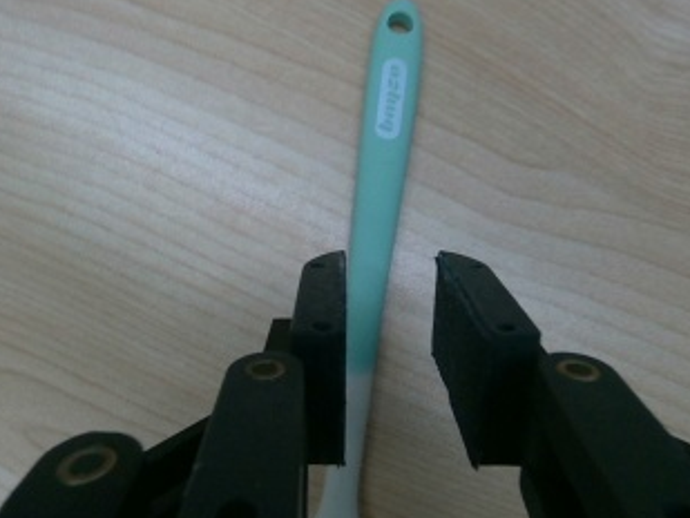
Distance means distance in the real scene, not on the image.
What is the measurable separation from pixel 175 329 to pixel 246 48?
8.4 centimetres

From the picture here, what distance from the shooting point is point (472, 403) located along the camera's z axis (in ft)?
0.26

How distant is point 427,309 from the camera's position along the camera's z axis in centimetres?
13.6

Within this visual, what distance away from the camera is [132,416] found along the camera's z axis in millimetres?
129

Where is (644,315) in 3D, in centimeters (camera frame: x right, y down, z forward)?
(8.6, 1.6, 13.8)

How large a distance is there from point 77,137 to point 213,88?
0.04 m

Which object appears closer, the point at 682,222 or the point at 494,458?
the point at 494,458

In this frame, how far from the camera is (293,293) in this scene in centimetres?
13.5

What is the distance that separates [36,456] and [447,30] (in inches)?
6.56

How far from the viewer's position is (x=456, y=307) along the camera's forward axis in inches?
3.41

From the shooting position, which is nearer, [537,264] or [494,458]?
[494,458]

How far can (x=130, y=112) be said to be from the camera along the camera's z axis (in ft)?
0.46

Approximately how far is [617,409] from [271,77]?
0.12 m

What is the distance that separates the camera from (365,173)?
13.5 centimetres

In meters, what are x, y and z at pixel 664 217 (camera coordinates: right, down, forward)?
(0.095, -0.012, 0.142)

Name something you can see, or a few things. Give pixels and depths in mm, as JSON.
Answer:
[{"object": "teal-handled utensil", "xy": [385, 137], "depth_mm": 136}]

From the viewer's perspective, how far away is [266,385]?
66mm
